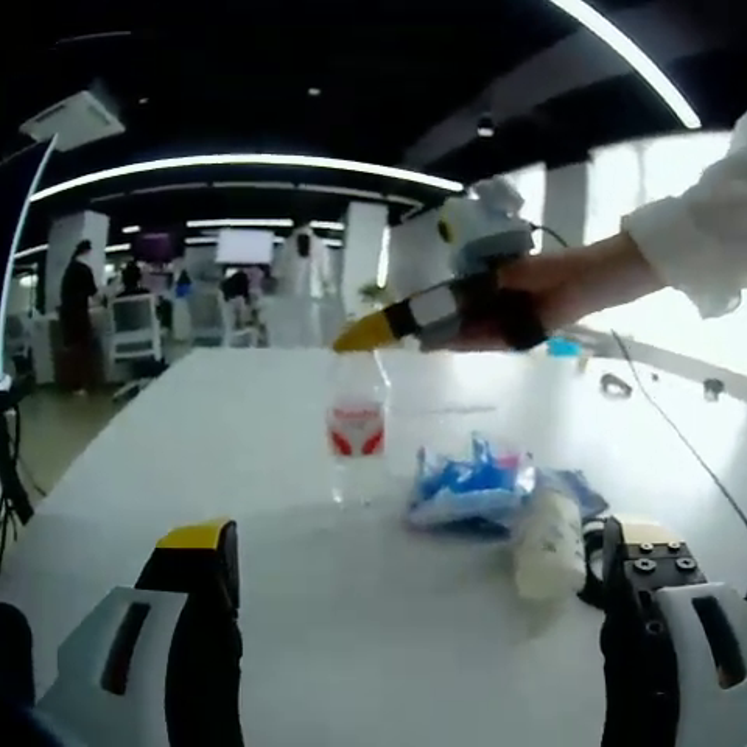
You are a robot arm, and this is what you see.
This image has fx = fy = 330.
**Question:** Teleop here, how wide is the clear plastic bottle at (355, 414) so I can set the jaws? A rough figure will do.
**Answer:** 2 inches

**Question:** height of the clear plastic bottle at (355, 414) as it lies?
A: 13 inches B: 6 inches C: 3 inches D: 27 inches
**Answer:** B

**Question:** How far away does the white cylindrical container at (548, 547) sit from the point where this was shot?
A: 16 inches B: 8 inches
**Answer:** B

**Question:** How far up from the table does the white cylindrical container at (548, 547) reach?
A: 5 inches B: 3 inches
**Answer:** B

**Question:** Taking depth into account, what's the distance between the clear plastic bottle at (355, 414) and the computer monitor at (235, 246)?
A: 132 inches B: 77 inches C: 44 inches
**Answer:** A

